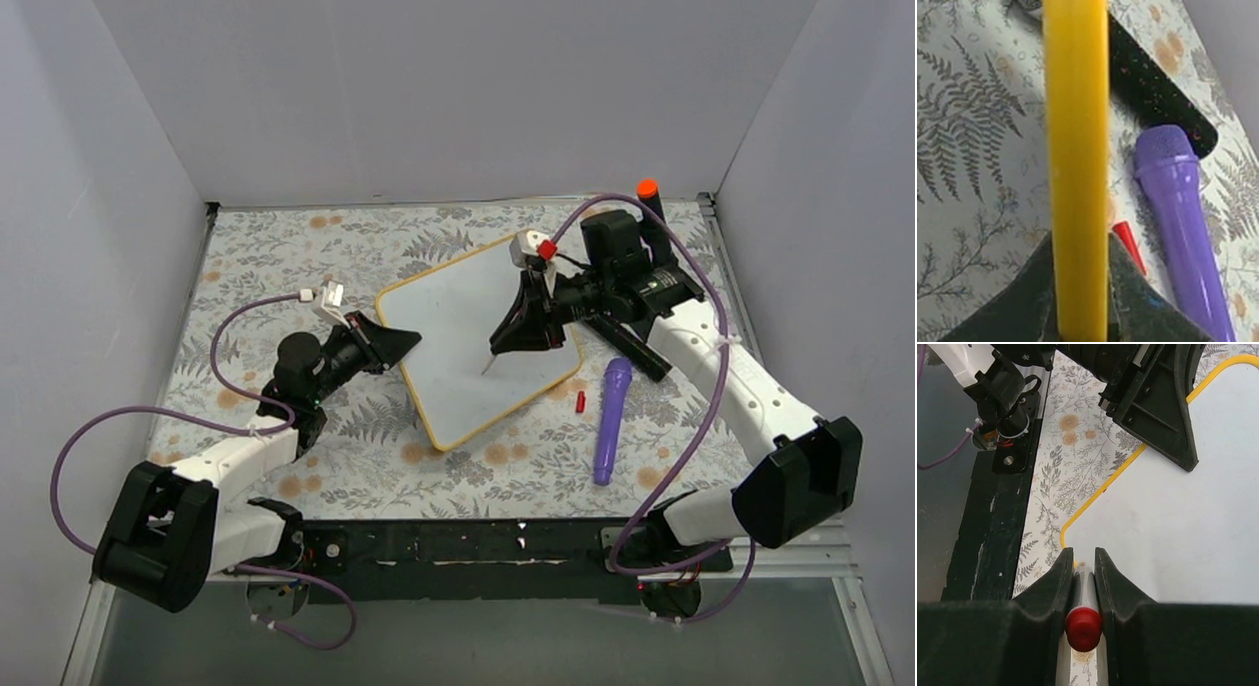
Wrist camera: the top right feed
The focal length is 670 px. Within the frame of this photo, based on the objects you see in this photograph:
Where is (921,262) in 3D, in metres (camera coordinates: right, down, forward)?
(-0.084, 0.046, 0.338)

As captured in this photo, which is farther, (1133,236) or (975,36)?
(1133,236)

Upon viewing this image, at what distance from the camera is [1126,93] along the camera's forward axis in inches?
21.32

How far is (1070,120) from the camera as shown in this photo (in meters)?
0.069

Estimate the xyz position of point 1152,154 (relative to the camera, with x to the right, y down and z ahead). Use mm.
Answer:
(49, -12, 512)

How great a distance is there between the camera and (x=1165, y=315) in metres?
0.097

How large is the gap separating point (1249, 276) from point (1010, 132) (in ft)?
0.999

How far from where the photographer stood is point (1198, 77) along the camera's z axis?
71.3 cm

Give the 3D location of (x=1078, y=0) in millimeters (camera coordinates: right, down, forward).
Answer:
(-1, -17, 66)

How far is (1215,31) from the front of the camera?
795 mm

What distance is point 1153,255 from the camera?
0.508 m

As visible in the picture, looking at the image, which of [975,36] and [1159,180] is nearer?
[975,36]

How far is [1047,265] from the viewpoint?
0.398 ft

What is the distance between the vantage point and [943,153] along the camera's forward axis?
1.244 ft

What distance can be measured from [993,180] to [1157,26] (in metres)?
0.342

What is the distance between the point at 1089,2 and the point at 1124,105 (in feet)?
1.617

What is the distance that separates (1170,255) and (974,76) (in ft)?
0.653

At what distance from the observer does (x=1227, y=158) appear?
2.262 feet

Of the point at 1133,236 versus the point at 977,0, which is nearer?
the point at 977,0

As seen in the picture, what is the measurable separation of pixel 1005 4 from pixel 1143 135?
144 mm

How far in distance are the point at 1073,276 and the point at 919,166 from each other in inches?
11.64
